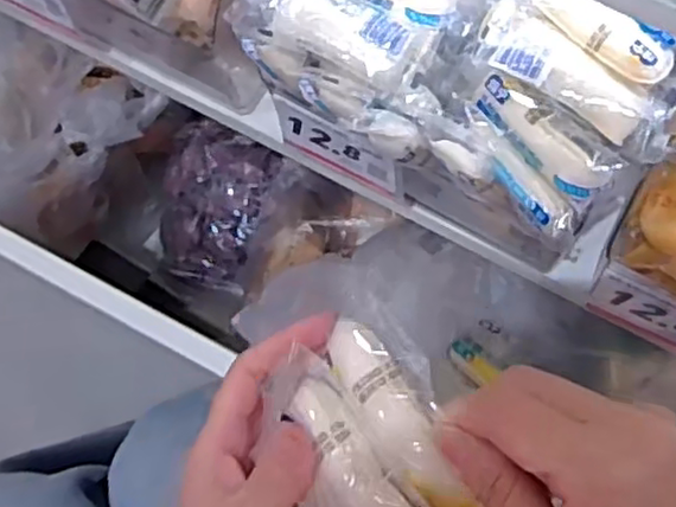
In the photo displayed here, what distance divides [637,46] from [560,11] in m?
0.048

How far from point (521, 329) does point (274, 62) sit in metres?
0.343

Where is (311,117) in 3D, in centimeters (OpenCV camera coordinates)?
(-1.7, -9.2, 54.1)

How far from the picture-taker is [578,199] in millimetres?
457

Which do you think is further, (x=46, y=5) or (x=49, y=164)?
(x=49, y=164)

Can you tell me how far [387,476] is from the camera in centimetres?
29.9

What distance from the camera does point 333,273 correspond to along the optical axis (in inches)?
25.56

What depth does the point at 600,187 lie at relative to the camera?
44.1cm

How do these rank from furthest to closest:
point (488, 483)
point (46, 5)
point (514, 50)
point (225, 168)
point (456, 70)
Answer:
1. point (225, 168)
2. point (46, 5)
3. point (456, 70)
4. point (514, 50)
5. point (488, 483)

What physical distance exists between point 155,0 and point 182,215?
0.391 m

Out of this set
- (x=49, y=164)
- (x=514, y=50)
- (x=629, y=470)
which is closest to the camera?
(x=629, y=470)

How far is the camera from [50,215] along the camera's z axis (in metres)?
0.880

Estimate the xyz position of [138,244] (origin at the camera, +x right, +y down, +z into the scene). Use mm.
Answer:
(-235, -12, 993)

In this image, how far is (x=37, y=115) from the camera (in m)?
0.833

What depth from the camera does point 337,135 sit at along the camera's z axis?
0.540 meters

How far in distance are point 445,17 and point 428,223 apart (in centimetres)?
17.4

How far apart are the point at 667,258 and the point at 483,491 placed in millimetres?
245

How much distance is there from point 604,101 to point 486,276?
283 mm

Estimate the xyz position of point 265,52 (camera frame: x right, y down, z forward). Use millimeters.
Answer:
(-44, -123, 491)

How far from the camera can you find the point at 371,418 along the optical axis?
301 millimetres

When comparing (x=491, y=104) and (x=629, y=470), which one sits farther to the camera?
(x=491, y=104)

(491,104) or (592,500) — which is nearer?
(592,500)

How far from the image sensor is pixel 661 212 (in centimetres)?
46.4
